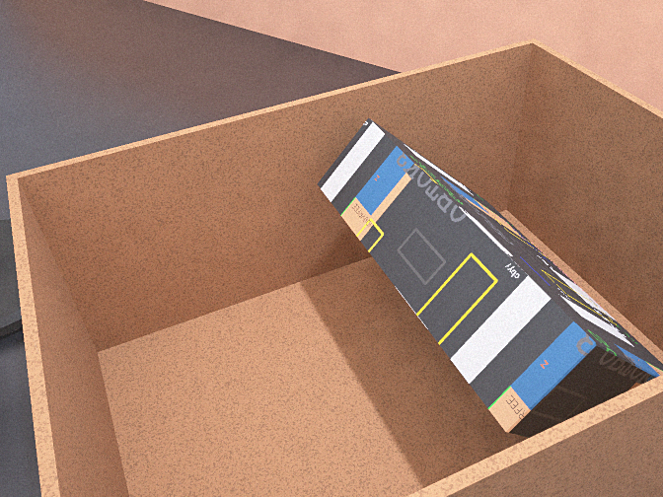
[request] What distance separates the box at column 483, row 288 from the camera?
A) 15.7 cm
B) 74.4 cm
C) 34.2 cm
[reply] C
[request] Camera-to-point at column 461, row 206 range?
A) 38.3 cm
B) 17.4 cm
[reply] A
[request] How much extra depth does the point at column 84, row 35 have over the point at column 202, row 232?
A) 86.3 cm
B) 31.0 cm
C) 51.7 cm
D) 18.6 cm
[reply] C
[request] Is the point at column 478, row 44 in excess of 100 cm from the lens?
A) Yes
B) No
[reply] B
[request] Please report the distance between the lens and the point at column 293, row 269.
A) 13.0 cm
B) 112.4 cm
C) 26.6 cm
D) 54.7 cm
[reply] D
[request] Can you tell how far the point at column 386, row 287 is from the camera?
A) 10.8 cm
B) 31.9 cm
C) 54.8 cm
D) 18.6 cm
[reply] C
